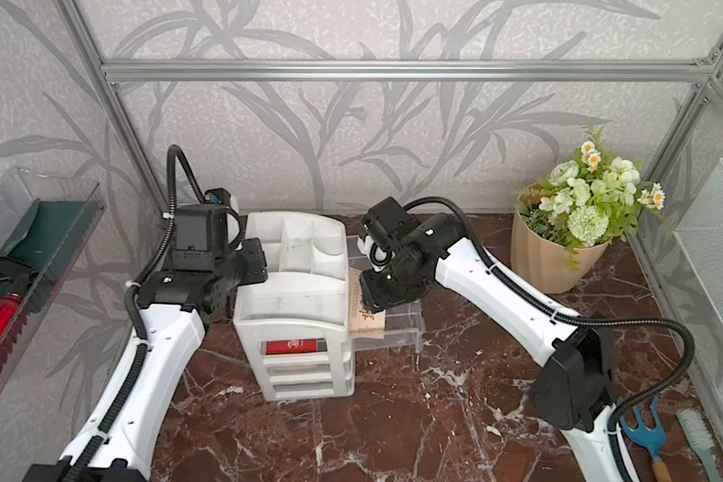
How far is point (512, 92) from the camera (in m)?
1.026
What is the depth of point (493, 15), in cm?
90.6
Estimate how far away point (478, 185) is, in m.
1.216
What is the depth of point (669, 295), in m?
1.131
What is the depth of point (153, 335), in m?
0.508
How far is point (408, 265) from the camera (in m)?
0.660
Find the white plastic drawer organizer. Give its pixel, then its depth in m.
(294, 324), 0.742 m
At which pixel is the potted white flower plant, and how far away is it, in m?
(587, 201), 0.848 m
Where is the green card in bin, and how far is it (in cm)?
(43, 242), 74.9 cm
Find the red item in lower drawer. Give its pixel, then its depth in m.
(283, 346), 0.905 m
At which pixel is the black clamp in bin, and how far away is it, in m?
(21, 276), 0.668 m
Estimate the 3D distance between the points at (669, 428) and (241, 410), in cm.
78.3
